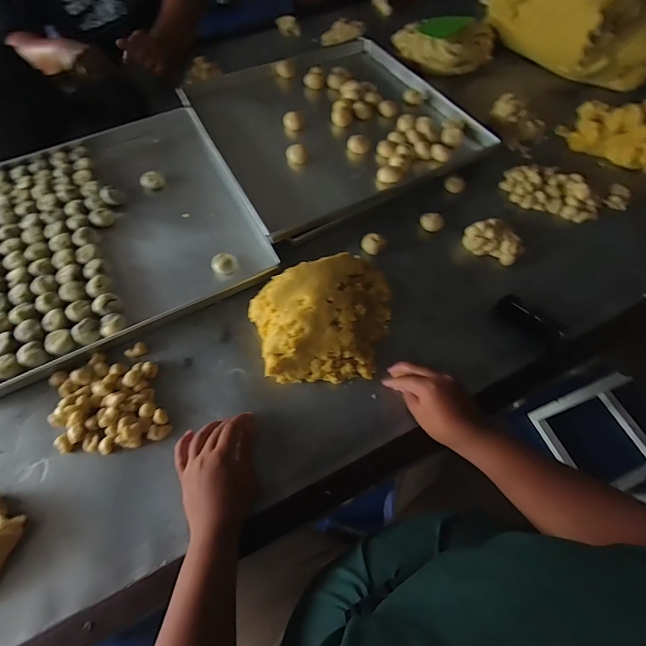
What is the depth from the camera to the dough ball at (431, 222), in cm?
68.3
